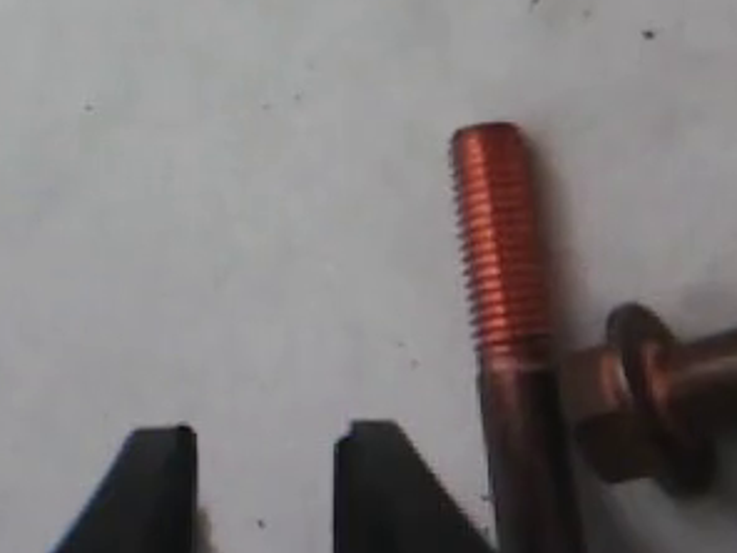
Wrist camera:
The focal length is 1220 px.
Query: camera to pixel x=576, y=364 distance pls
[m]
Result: 0.140 metres
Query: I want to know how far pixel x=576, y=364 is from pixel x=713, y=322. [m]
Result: 0.015 metres
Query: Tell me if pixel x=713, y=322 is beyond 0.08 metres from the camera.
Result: yes
